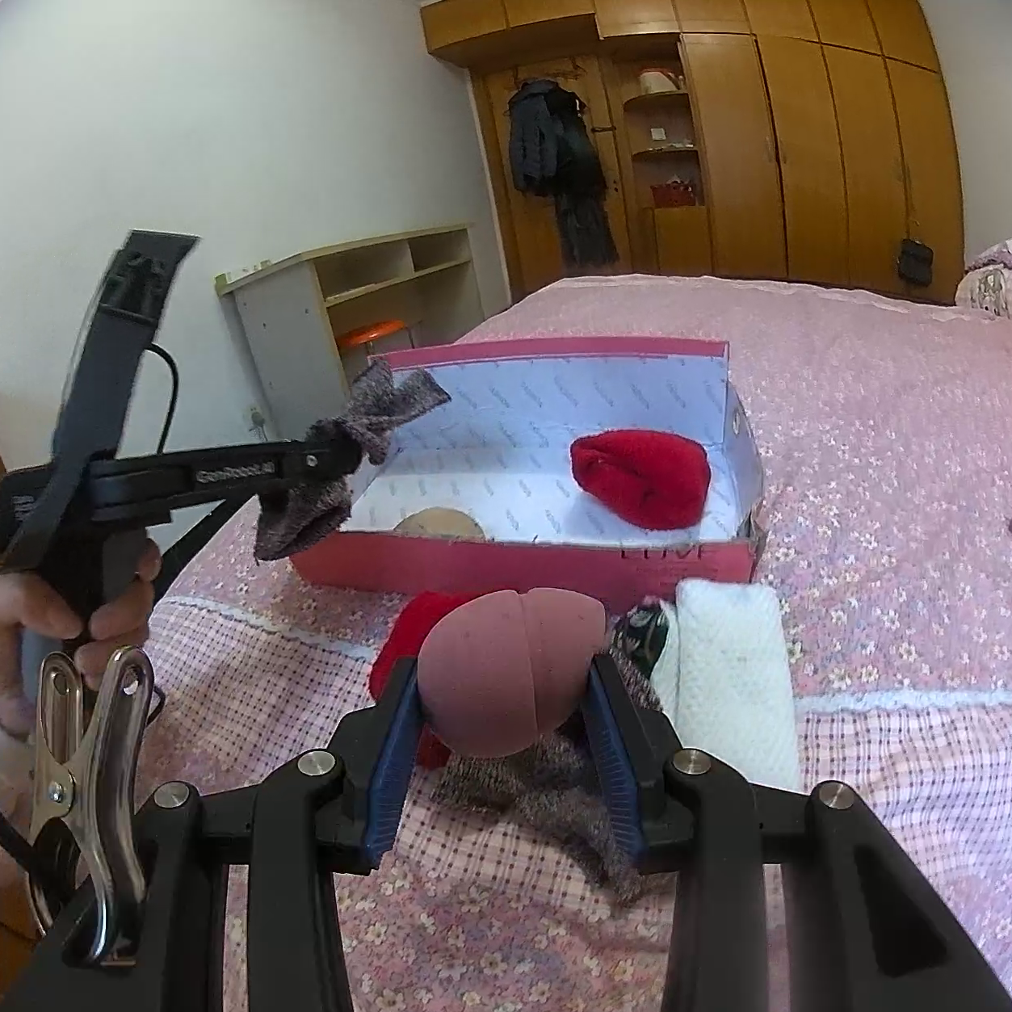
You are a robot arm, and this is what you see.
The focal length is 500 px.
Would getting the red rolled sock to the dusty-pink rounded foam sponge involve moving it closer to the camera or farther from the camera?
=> closer
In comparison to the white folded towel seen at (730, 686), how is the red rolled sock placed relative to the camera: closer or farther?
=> farther
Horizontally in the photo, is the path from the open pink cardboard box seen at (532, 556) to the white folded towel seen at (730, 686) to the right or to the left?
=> right
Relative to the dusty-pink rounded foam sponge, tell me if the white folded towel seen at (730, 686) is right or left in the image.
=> right
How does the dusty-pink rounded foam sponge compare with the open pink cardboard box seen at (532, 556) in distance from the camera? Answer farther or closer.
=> closer
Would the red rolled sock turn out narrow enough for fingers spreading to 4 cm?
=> No.
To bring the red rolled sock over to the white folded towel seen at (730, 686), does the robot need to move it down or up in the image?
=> down
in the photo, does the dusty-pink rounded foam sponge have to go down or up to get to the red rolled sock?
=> up
